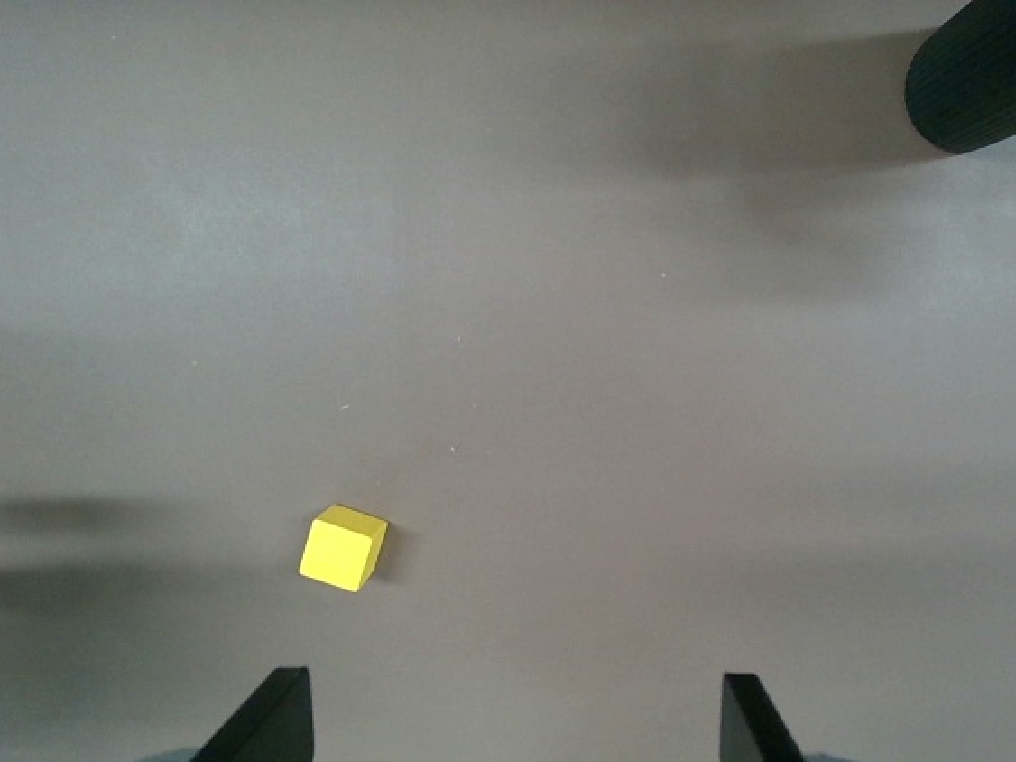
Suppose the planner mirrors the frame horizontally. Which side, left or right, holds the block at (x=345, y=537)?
right
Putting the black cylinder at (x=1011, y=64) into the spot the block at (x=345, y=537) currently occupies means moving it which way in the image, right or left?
left
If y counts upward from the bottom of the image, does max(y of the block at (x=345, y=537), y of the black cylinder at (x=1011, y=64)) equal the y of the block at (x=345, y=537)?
no
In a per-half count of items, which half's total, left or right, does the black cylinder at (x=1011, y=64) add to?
right
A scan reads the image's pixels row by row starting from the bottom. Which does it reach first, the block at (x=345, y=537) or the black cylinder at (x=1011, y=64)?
the block
